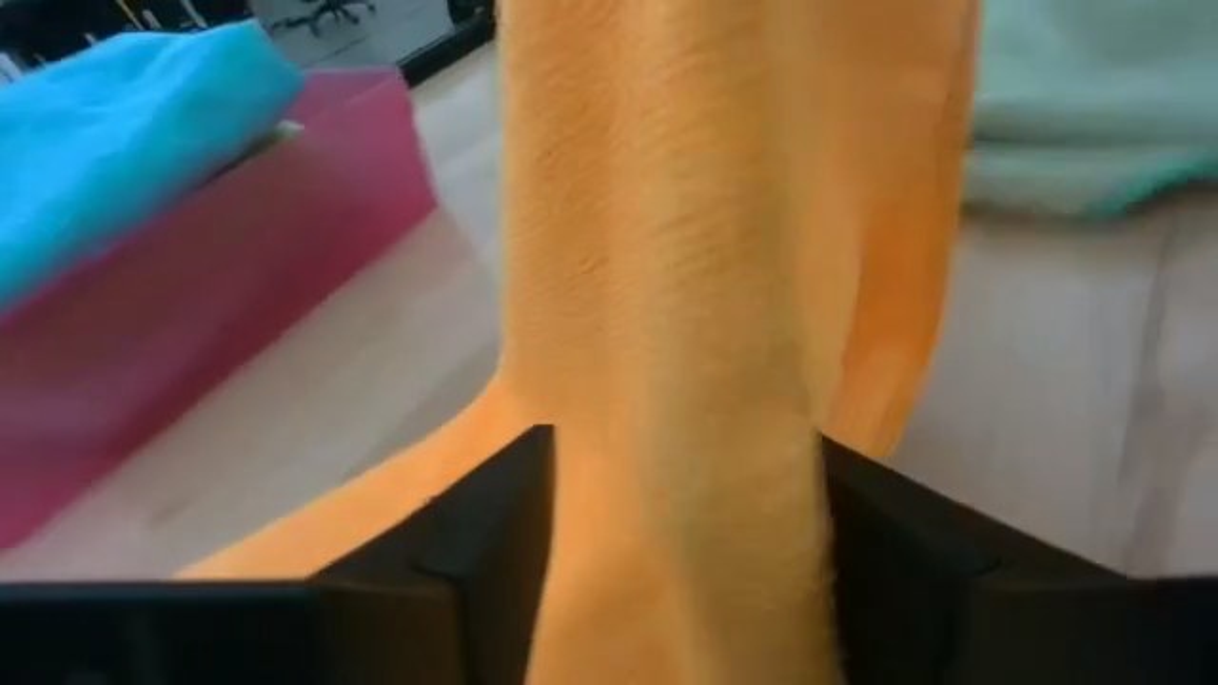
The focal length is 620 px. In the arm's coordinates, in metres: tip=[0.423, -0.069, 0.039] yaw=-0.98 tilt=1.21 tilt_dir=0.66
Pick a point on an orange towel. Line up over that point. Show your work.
Orange towel: at (686, 478)
Spot straight below the gripper: (670, 455)
Offset right in the picture ≈ 0.003 m
Offset up in the picture ≈ -0.015 m
Picture right, in the arm's axes = (cos(yaw), sin(yaw)) = (cos(-0.98), sin(-0.98)) = (0.557, -0.830)
Picture up, in the arm's axes = (-sin(yaw), cos(yaw)) = (0.830, 0.557)
Move = offset right × picture right + offset up × picture up = 0.003 × (0.557, -0.830) + (-0.015) × (0.830, 0.557) = (-0.011, -0.011) m
Goal = tip + move = (0.423, -0.069) + (-0.011, -0.011) = (0.412, -0.080) m
Distance to move = √((-0.011)² + (-0.011)²) = 0.016 m
Lined up already (within 0.02 m)? 0.016 < 0.02, so yes
